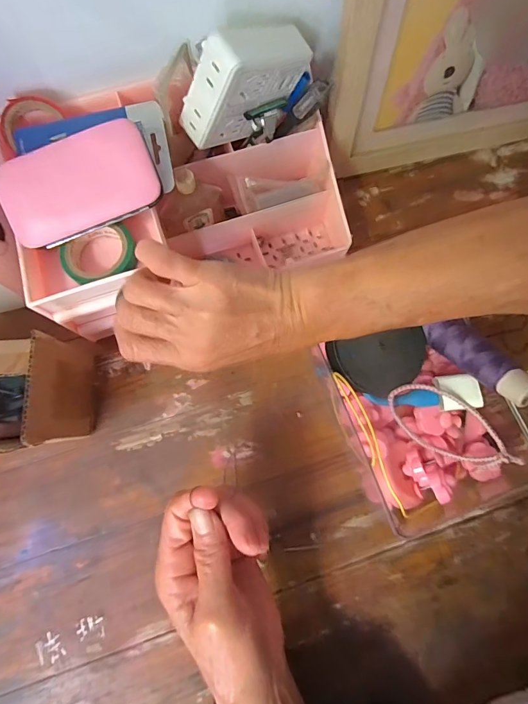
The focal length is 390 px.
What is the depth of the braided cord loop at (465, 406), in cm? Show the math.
Edge pixels: (414, 383), (521, 465)
Physical size: about 10.7 cm
Size in the image = sqrt((521 - 414)^2 + (465 - 383)^2) = 135 px
Depth = focal length * physical size / size in the image = 390 * 10.7 / 135 = 30.9 cm
